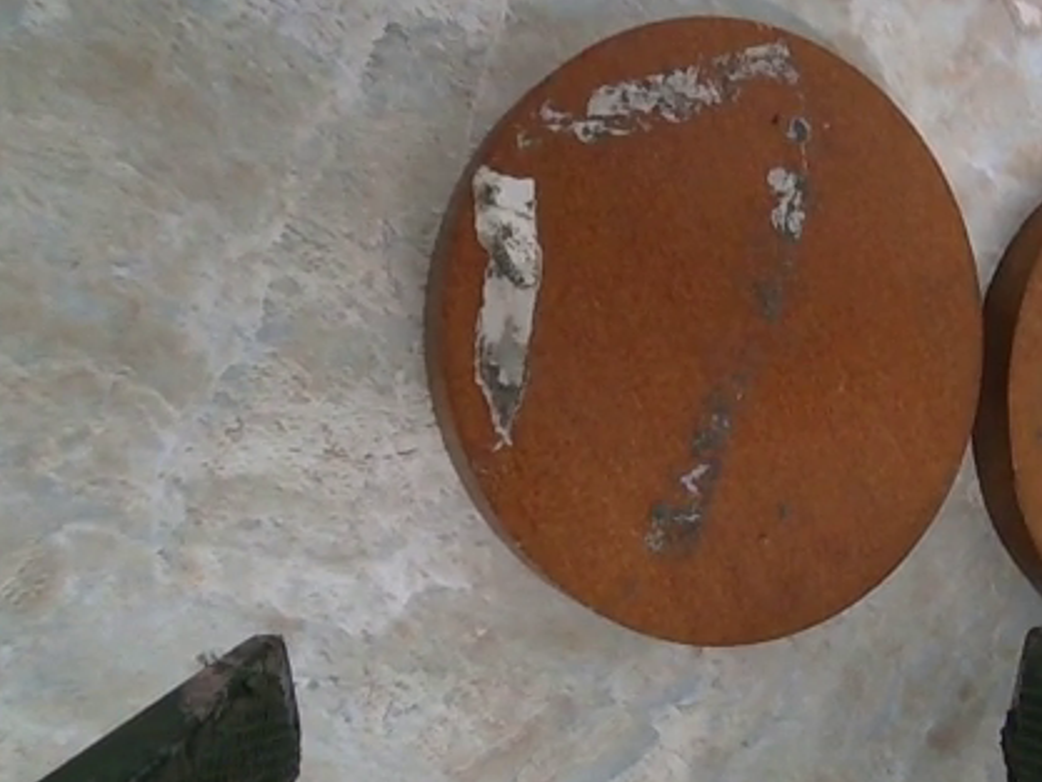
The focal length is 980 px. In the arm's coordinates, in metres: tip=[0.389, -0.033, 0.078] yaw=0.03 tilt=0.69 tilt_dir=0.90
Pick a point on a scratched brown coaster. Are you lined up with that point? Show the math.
Scratched brown coaster: at (705, 301)
Where the gripper would land, going straight down: (446, 565)
Offset right in the picture ≈ 0.041 m
Offset up in the picture ≈ 0.044 m
Picture right, in the arm's axes = (cos(yaw), sin(yaw)) = (cos(0.03), sin(0.03)) = (1.000, 0.030)
Picture up, in the arm's axes = (-sin(yaw), cos(yaw)) = (-0.030, 1.000)
Move = offset right × picture right + offset up × picture up = 0.041 × (1.000, 0.030) + 0.044 × (-0.030, 1.000) = (0.040, 0.045) m
Goal = tip + move = (0.389, -0.033) + (0.040, 0.045) = (0.429, 0.012) m
Length of the move = √(0.040² + 0.045²) = 0.060 m
Lined up (within 0.02 m)? 0.060 ≥ 0.02, so no
